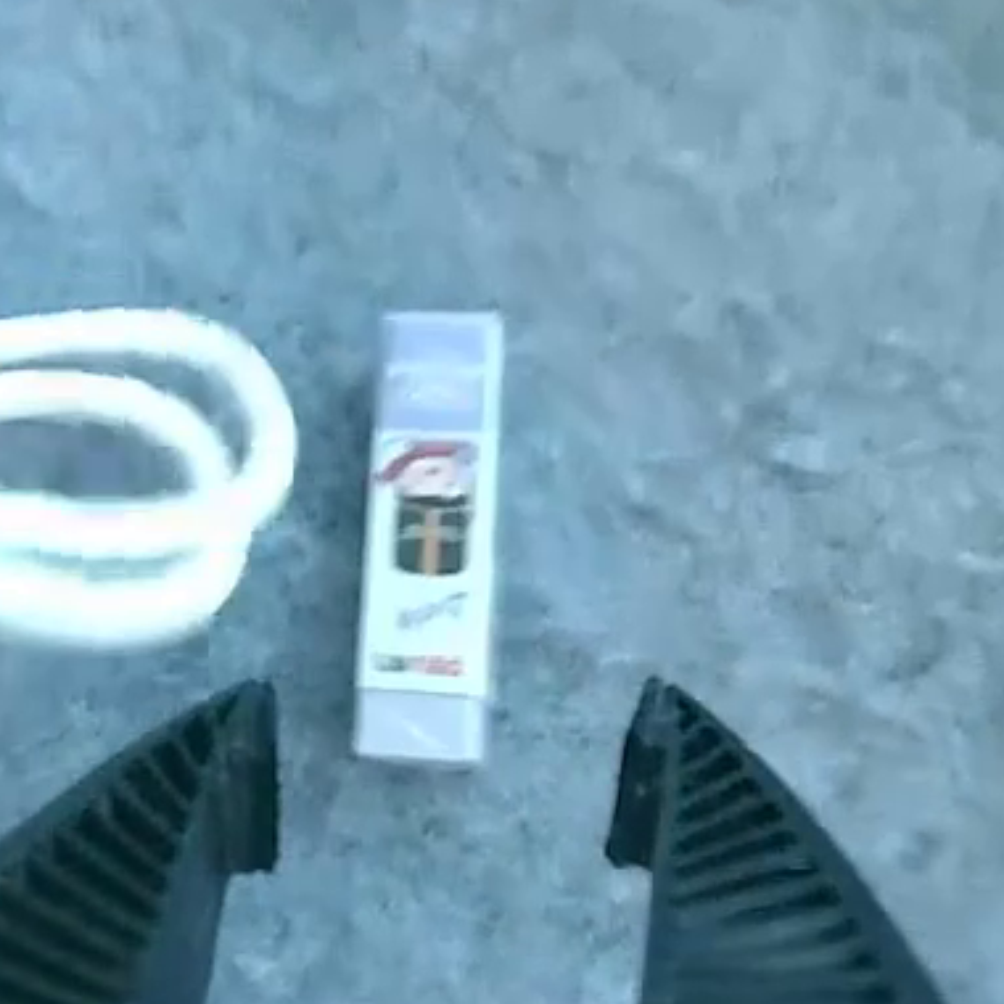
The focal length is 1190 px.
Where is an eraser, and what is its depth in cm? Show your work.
Location: (426, 614)
Edges: (422, 761), (438, 312)
Size in the image = sqrt((438 - 422)^2 + (761 - 312)^2) = 449 px
Actual size: about 6.1 cm
Depth = focal length * actual size / size in the image = 1190 * 6.1 / 449 = 16.2 cm
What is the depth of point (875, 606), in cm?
17.1
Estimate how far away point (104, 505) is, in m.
0.175
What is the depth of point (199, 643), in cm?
17.0
